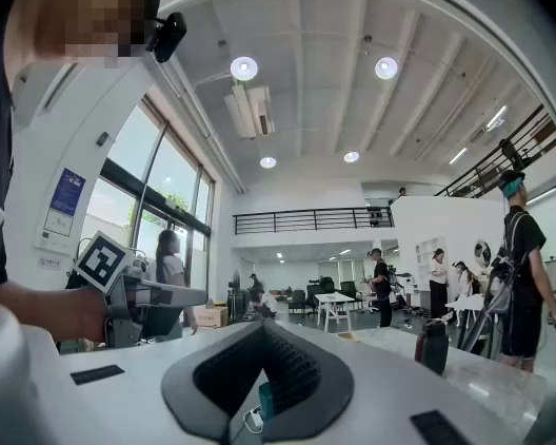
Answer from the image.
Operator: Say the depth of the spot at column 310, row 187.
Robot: 6.11m
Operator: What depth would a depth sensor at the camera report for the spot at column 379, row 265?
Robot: 2.86m
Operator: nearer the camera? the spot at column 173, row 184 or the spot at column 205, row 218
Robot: the spot at column 173, row 184
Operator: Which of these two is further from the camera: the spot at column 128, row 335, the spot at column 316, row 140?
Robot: the spot at column 316, row 140
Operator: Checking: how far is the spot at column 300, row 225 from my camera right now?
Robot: 5.64m
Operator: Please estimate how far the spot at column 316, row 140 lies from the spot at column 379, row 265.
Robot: 5.01m
